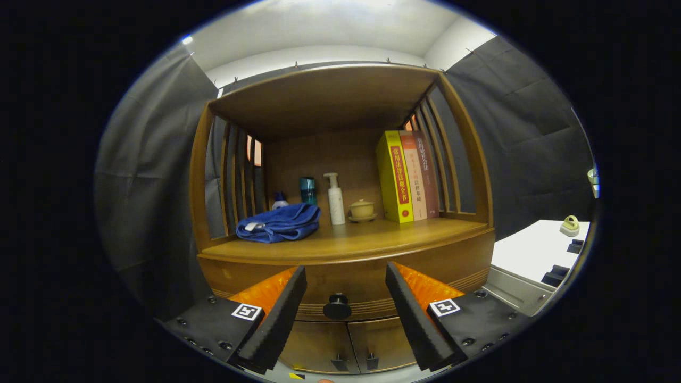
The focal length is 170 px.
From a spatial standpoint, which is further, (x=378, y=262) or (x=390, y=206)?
(x=390, y=206)

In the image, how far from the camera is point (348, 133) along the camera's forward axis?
2.135 feet

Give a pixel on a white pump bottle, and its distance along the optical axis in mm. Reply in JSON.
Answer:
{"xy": [335, 199], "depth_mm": 591}

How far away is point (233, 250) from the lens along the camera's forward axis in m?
0.28

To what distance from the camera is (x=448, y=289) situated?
3.41 inches

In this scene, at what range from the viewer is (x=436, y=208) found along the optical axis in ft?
1.45

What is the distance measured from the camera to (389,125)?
2.071 ft

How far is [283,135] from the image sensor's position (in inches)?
24.56

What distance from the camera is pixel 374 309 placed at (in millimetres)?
219

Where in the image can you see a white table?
(537, 247)

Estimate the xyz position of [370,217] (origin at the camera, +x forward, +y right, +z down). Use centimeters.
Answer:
(54.4, 7.8, 6.8)

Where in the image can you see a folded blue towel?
[279, 223]

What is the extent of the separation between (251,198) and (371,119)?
535 mm

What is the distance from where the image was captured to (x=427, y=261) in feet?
0.75

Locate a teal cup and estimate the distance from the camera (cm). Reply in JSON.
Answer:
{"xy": [307, 190], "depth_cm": 59.9}

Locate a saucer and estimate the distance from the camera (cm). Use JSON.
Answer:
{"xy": [363, 219], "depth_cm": 54.3}

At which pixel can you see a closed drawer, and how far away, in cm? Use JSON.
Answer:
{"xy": [367, 276], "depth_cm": 22.5}

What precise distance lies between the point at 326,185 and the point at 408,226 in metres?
0.37

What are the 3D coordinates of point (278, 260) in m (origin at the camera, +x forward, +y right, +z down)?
(0.235, -0.101, 0.109)

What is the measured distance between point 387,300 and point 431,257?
0.10 m

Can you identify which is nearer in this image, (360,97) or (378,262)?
(378,262)

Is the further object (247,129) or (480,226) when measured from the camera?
(247,129)

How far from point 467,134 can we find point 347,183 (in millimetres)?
463
